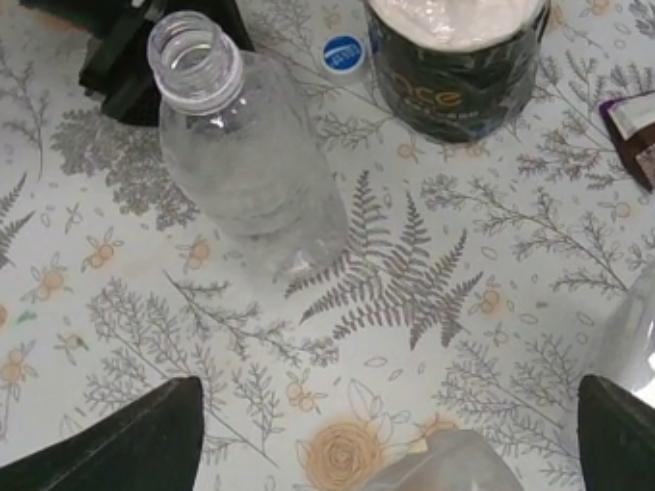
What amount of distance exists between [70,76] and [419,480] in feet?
1.33

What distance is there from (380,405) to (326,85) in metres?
0.21

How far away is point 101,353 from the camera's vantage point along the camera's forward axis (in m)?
0.46

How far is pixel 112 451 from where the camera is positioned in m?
0.10

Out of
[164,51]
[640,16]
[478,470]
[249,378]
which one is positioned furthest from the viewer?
[640,16]

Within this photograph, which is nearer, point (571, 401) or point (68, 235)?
point (571, 401)

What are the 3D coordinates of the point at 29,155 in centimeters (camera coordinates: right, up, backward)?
(-19.2, 5.8, -51.5)

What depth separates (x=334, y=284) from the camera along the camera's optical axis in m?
0.45

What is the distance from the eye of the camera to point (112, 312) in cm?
46.9

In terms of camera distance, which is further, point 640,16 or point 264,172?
point 640,16

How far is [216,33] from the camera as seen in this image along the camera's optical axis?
0.27 meters

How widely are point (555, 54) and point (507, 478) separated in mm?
316

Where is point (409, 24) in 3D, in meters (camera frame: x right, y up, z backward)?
(0.041, 0.108, -0.376)

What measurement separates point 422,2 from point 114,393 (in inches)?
10.99

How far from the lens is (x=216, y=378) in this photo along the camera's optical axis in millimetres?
444

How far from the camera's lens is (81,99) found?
0.52 metres

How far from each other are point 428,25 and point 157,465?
30.0 centimetres

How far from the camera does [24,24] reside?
54.9 centimetres

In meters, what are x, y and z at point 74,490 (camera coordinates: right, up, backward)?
(-0.030, -0.029, -0.091)

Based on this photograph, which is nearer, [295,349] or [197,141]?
[197,141]

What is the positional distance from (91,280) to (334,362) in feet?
0.53

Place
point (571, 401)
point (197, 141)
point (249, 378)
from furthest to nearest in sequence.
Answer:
point (249, 378) > point (571, 401) > point (197, 141)

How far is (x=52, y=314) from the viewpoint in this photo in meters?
0.48
